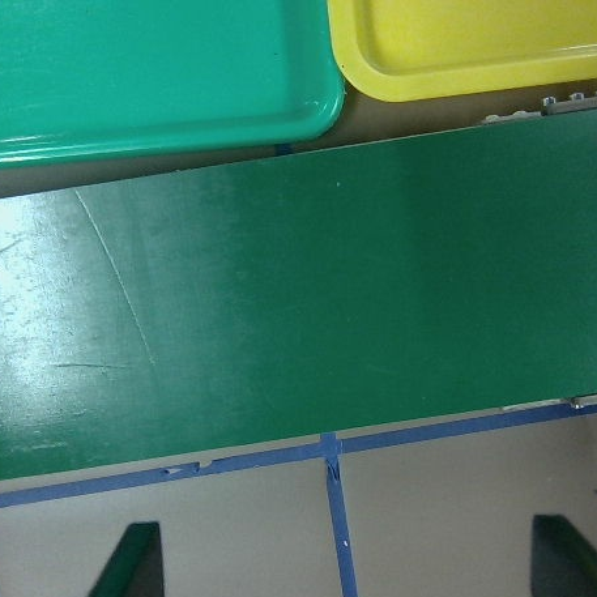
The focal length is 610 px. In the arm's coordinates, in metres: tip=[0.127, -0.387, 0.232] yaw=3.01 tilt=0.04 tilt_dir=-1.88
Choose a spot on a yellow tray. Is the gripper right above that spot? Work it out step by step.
Yellow tray: at (401, 48)
Going straight down, the gripper lands at: (318, 398)
Error right in the image ≈ 0.058 m
Error up in the image ≈ 0.204 m
Image right, in the arm's axes = (cos(yaw), sin(yaw)) = (cos(3.01), sin(3.01)) = (-0.991, 0.131)
Image up, in the arm's axes = (-sin(yaw), cos(yaw)) = (-0.131, -0.991)
Move = error right × image right + error up × image up = 0.058 × (-0.991, 0.131) + 0.204 × (-0.131, -0.991) = (-0.084, -0.195) m
Target = tip + move = (0.127, -0.387) + (-0.084, -0.195) = (0.043, -0.582) m
Distance to move = √((-0.084)² + (-0.195)²) = 0.212 m
Lined up (within 0.02 m)? 0.212 ≥ 0.02, so no
